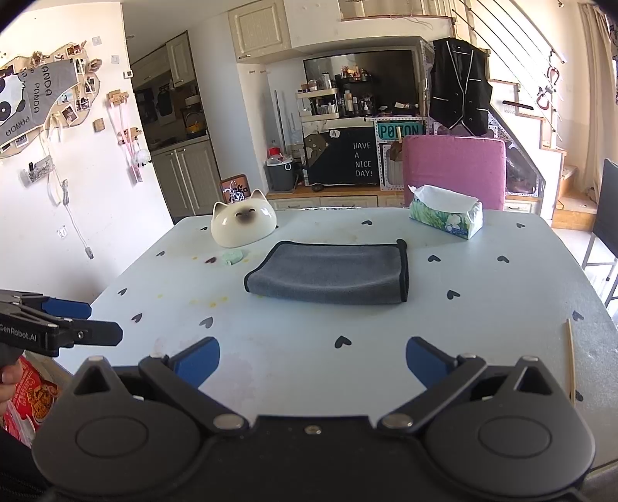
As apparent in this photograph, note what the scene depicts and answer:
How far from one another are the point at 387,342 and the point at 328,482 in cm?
38.1

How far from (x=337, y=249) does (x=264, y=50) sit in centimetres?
196.4

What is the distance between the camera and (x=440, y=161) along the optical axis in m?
1.667

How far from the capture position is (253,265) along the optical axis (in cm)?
62.5

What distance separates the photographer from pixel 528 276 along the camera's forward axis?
1.466ft

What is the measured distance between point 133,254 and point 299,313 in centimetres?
118.1

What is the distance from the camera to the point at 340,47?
1.771m

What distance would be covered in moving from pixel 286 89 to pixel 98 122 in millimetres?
1807

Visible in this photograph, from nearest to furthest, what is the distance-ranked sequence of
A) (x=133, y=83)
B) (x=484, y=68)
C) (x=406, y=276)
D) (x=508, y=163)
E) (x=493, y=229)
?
(x=406, y=276), (x=493, y=229), (x=484, y=68), (x=508, y=163), (x=133, y=83)

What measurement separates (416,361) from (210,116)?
260.5cm

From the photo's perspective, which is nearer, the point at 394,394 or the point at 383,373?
the point at 394,394

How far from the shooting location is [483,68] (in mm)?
1331

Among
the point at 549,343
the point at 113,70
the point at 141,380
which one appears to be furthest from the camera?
the point at 113,70

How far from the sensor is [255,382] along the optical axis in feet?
1.226

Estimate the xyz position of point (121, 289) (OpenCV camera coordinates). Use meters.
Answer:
(-0.507, 0.057, 0.630)

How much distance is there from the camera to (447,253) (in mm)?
553

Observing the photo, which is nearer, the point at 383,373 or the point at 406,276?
the point at 383,373

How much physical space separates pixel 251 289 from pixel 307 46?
6.577ft

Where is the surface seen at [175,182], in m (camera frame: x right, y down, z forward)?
(-1.449, -0.886, 2.630)

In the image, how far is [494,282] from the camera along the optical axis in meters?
0.455

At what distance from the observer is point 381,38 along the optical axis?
4.914ft

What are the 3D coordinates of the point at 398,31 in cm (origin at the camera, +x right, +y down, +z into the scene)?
(55.4, -158.3, 138.0)

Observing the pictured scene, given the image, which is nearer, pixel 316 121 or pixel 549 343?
pixel 549 343
